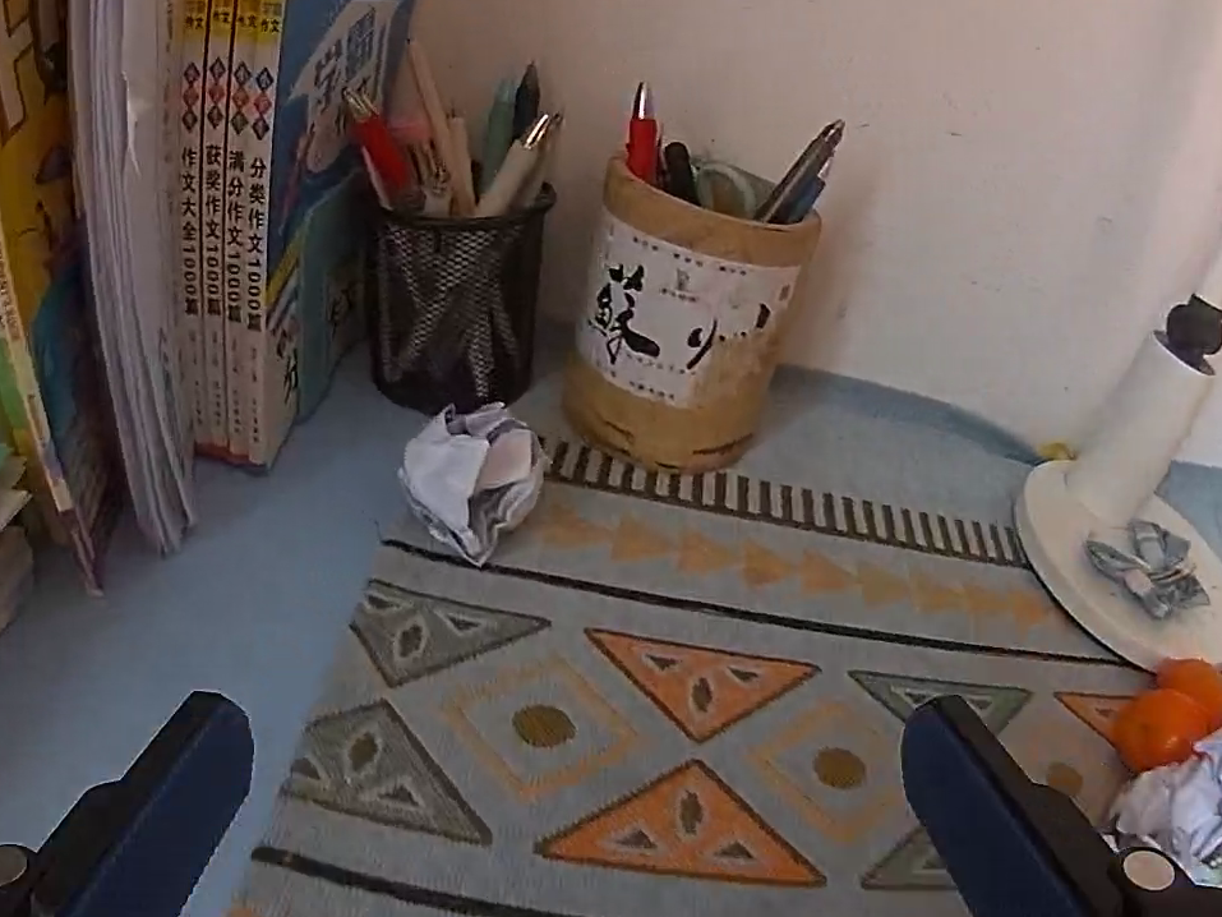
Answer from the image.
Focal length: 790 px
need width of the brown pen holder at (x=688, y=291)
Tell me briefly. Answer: The span of the brown pen holder at (x=688, y=291) from edge to edge is 0.086 m.
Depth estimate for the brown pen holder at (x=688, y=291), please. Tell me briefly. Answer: The brown pen holder at (x=688, y=291) lies at roughly 0.303 m from the camera.
